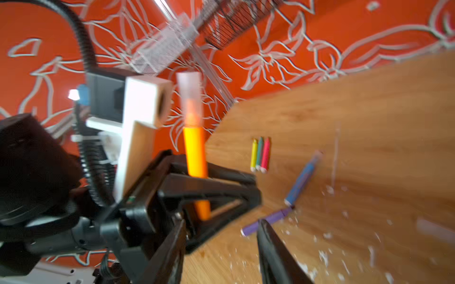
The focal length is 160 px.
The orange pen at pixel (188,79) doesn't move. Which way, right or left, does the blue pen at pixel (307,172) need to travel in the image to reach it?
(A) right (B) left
(B) left
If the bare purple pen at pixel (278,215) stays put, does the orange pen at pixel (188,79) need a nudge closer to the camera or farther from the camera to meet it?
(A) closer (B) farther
(B) farther
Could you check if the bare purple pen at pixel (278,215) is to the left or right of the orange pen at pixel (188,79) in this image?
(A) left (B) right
(B) right
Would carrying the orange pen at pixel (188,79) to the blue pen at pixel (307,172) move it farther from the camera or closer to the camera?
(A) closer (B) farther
(B) farther
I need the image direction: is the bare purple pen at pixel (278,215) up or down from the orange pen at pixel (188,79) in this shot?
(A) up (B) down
(B) down
